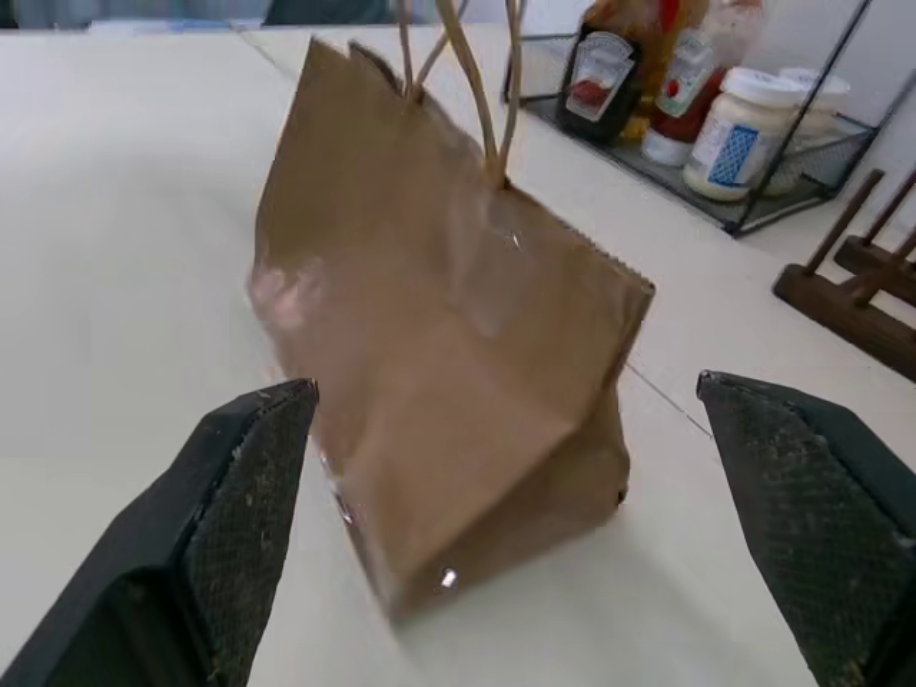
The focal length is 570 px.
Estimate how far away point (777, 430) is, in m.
0.079
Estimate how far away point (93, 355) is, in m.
0.265
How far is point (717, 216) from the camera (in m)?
0.486
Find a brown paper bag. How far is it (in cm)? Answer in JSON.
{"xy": [463, 329], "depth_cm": 19.7}
